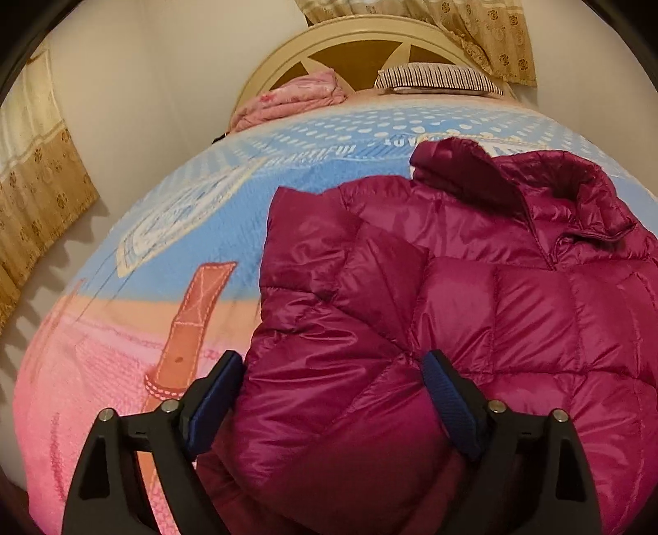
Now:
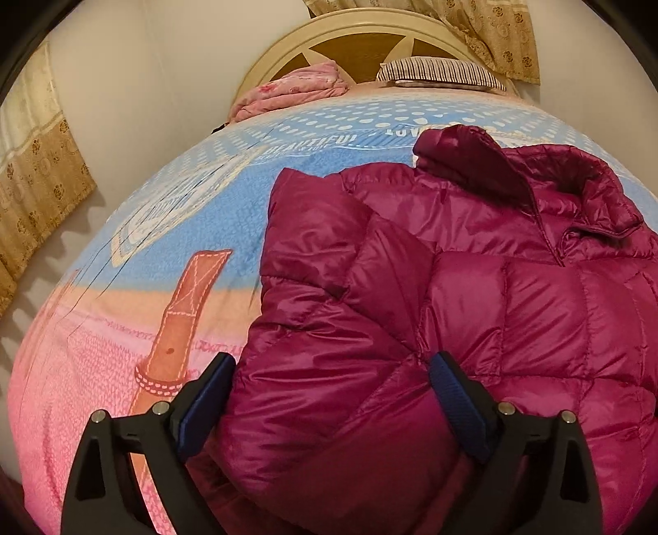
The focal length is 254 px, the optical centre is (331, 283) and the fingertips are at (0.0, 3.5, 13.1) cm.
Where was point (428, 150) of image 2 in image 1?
[425, 161]
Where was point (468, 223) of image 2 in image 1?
[462, 232]
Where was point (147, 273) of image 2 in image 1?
[154, 284]
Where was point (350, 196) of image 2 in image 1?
[345, 209]
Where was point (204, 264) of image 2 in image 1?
[210, 275]
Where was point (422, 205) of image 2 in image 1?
[417, 216]
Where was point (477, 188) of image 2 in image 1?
[471, 198]
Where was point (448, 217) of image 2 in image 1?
[443, 226]
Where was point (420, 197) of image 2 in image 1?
[416, 208]
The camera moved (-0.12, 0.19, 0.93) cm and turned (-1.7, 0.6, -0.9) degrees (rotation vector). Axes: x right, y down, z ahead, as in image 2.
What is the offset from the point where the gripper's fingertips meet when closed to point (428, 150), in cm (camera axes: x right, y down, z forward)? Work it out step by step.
Match in image 1: (425, 161)
Lens distortion: too large to triangulate
Estimated depth ≈ 18.7 cm
Right of the camera ≈ 8.5 cm
Down from the camera ≈ -11.6 cm
From the fingertips = (right, down, depth) - fingertips = (8.5, -11.6, 18.7) - (0.0, 3.5, 13.1) = (8.5, -15.1, 5.6) cm
Would the fingertips close on that exact spot? no
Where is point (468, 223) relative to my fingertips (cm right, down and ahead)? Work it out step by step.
Match in image 1: (462, 232)
Lens distortion: too large to triangulate
Estimated depth ≈ 13.6 cm
Right of the camera ≈ 8.4 cm
Down from the camera ≈ -3.7 cm
From the fingertips = (right, down, depth) - fingertips = (8.4, -3.7, 13.6) - (0.0, 3.5, 13.1) = (8.4, -7.2, 0.5) cm
Would the fingertips close on that exact spot? no
